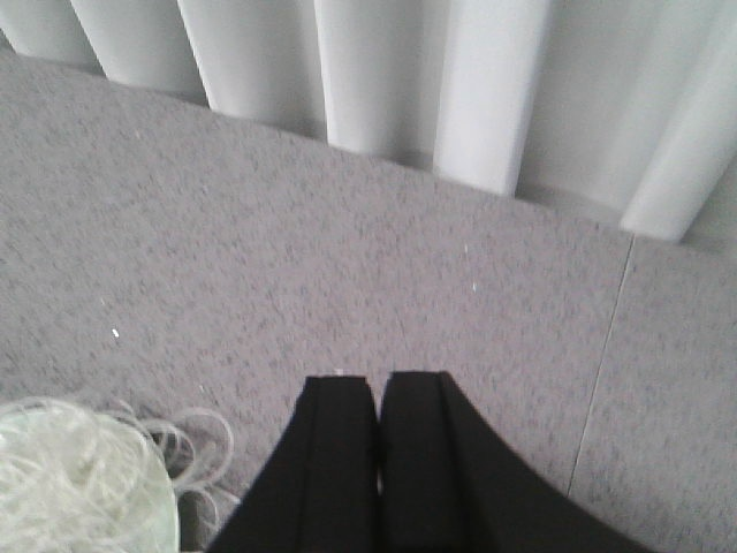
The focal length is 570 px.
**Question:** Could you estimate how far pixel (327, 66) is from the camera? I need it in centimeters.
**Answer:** 45.9 centimeters

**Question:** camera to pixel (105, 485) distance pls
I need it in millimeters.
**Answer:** 325 millimeters

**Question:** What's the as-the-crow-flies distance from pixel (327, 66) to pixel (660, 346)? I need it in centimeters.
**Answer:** 32.3 centimeters

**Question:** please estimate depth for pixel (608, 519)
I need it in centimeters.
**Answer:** 32.5 centimeters

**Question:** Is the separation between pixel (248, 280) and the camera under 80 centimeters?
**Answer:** yes

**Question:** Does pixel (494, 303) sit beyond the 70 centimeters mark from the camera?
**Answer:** no

